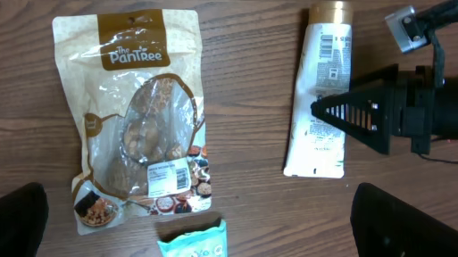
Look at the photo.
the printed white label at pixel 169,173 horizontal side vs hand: left
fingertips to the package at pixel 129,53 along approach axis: 8 inches
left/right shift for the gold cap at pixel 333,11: right by 6 inches
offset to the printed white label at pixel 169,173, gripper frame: left by 1 inch, then down by 6 inches, then forward by 7 inches
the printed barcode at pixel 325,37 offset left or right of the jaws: right by 6 inches
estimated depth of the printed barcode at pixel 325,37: 13 inches
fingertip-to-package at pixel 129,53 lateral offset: left by 3 inches
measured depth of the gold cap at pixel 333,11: 13 inches
